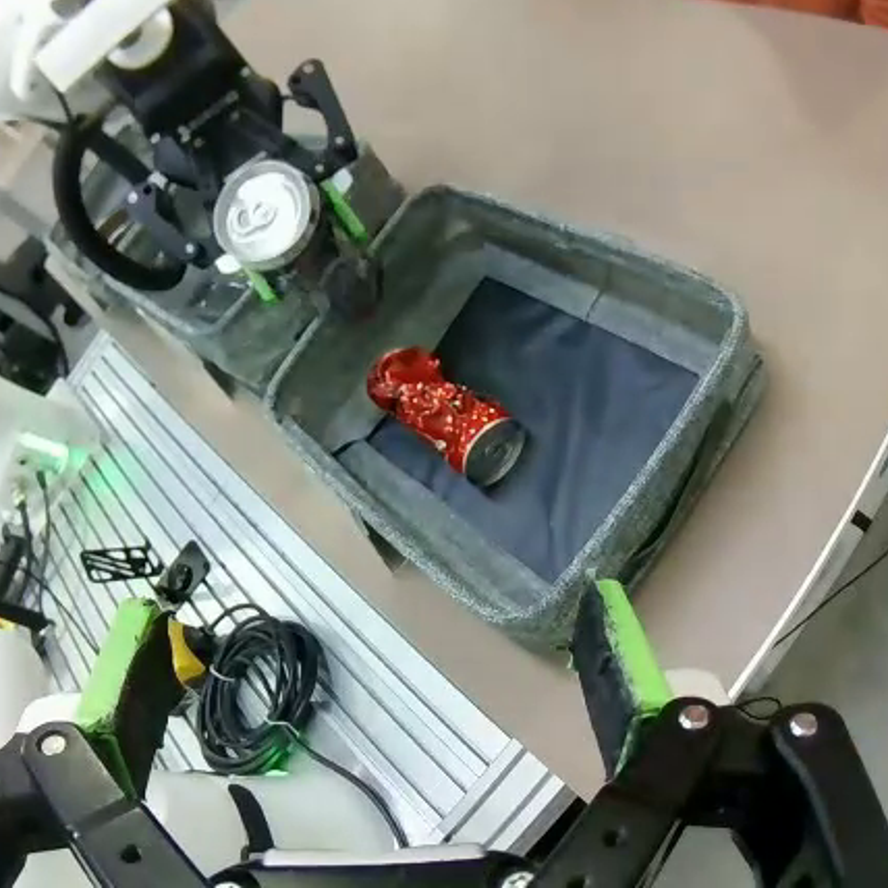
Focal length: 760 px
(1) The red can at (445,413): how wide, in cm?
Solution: About 4.5 centimeters
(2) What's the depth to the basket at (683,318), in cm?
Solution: About 44.0 centimeters
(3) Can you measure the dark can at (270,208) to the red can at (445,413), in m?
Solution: About 0.192 meters
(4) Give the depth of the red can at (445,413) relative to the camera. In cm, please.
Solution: About 49.7 centimeters
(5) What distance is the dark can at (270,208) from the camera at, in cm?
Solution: About 37.4 centimeters
